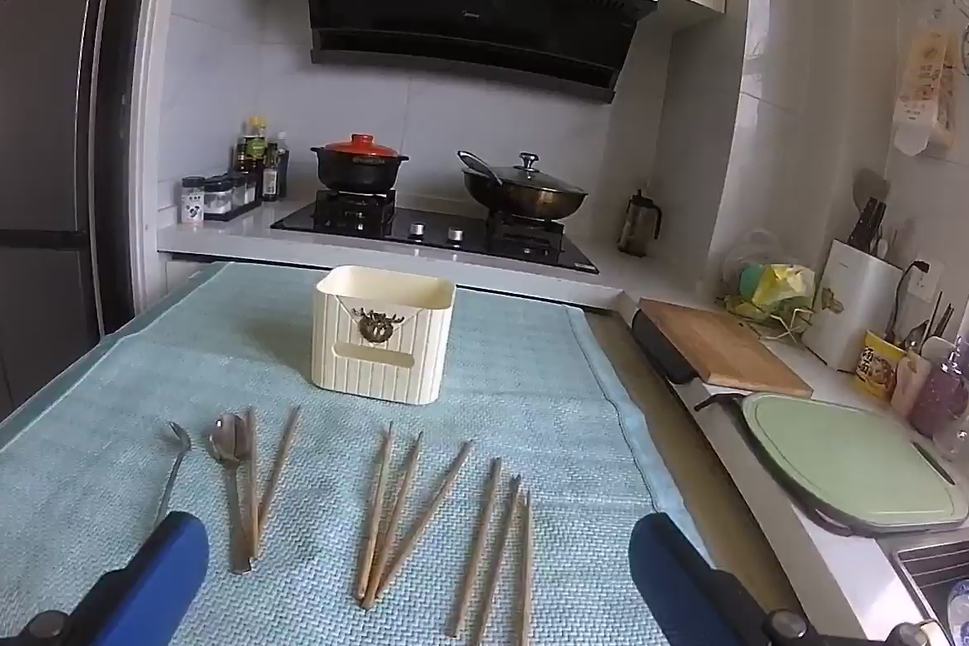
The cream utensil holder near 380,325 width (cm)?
15.8 centimeters
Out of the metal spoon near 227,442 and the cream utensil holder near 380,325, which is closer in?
the metal spoon
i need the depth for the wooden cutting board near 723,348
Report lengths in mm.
718 millimeters
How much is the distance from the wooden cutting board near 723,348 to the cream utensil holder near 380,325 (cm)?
55.0 centimeters
